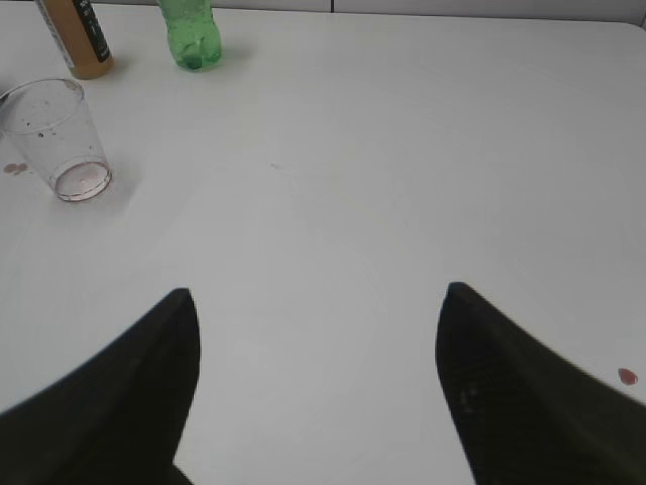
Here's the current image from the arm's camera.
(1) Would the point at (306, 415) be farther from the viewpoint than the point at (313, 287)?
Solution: no
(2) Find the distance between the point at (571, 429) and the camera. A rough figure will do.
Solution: 3 inches
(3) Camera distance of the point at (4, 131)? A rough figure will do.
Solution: 15 inches
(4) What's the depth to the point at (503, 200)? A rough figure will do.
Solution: 17 inches
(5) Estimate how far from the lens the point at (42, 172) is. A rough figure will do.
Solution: 17 inches
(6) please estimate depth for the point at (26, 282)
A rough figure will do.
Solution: 16 inches
